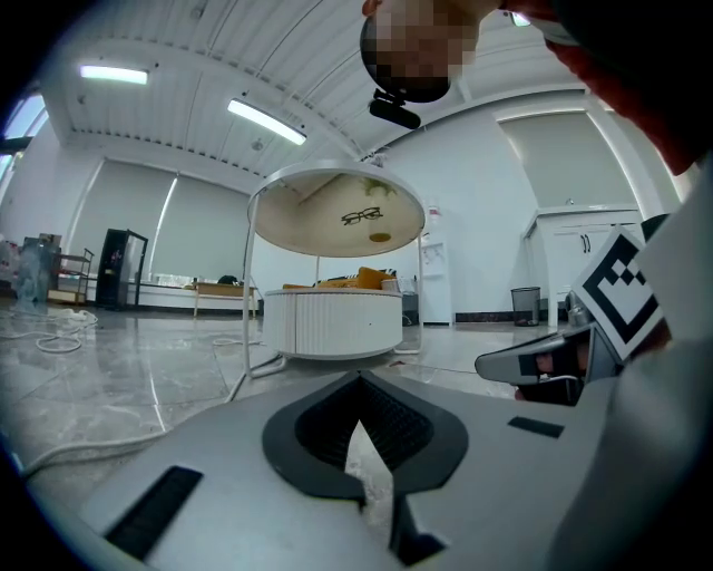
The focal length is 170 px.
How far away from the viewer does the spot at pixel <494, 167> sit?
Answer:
Depth: 1.36 meters.
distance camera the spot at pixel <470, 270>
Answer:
1.55 meters, roughly.
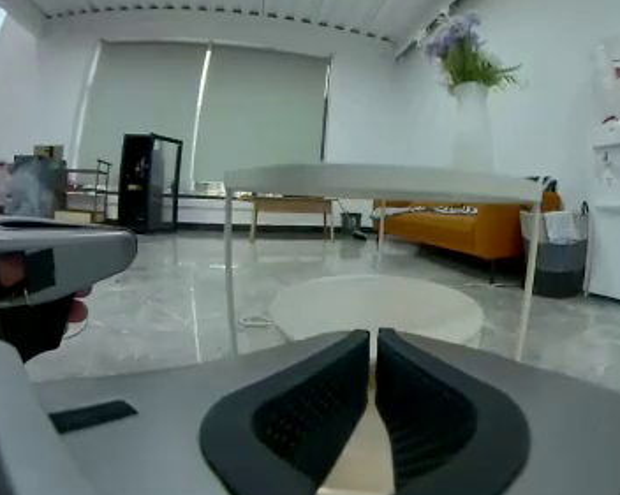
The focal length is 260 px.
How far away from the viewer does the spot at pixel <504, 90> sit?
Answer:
Depth: 1.54 meters.
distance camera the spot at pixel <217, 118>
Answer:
3.33 meters, roughly.
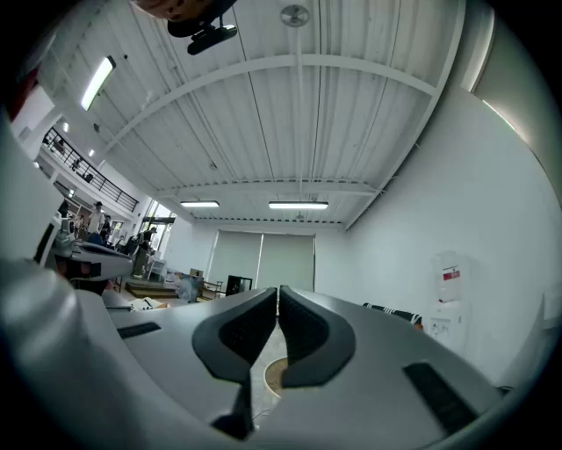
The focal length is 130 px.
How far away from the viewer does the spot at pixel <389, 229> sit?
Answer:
Depth: 1.98 meters.
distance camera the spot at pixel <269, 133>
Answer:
1.62 meters, roughly.
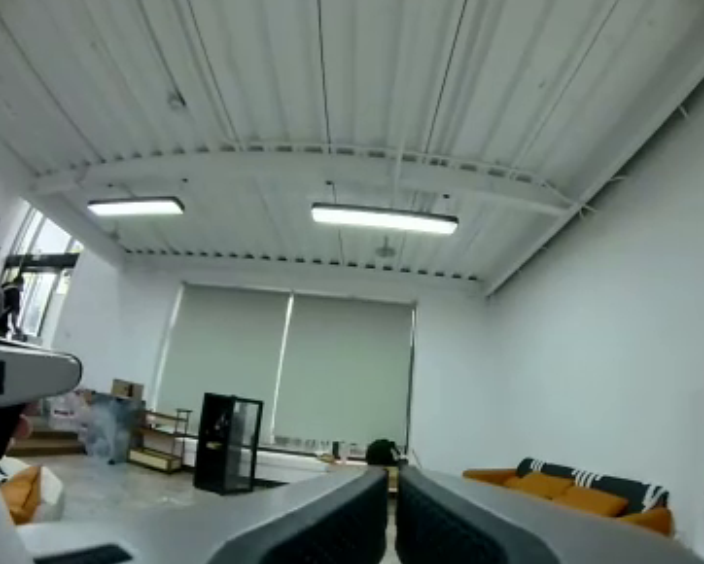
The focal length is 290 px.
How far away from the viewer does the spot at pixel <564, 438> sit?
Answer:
Depth: 1.79 meters.
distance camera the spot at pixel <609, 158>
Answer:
1.54 meters, roughly.
